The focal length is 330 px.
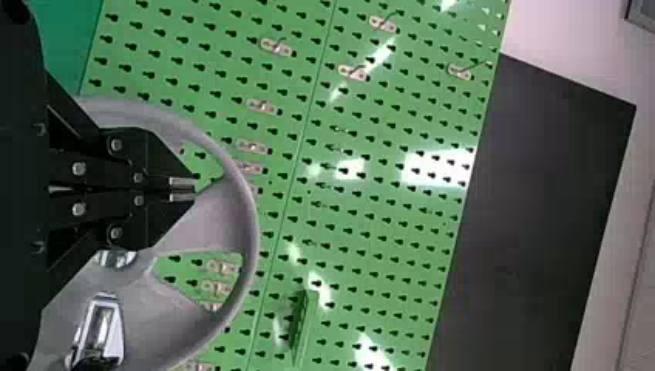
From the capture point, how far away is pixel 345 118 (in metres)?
0.86

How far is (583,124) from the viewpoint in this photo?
3.620 ft

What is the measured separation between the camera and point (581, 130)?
1103 millimetres

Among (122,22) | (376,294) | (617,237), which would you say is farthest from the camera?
(617,237)

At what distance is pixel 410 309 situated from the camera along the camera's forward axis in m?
0.92

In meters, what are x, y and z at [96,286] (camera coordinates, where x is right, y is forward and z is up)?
(-0.230, 0.329, -0.099)

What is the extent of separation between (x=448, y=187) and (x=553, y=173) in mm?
435

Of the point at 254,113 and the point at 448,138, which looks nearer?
the point at 254,113

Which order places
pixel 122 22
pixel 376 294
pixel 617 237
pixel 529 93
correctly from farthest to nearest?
pixel 617 237
pixel 529 93
pixel 376 294
pixel 122 22

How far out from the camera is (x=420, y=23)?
2.952 ft

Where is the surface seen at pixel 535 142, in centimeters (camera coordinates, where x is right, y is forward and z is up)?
(67.3, 106.8, 14.5)

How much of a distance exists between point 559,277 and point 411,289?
0.59 meters

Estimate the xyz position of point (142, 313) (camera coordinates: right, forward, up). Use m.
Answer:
(-0.196, 0.353, -0.134)

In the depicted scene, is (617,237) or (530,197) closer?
(530,197)

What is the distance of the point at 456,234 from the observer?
94.8 cm

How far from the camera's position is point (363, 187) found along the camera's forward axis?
0.88 m

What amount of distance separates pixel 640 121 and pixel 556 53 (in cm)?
43.7

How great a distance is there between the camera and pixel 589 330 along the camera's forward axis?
120.2 centimetres

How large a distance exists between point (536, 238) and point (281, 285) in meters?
0.85

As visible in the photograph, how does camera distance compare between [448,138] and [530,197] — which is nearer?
[448,138]

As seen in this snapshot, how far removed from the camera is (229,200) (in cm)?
37.7

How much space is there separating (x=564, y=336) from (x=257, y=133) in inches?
48.14

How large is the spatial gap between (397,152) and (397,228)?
0.20 m
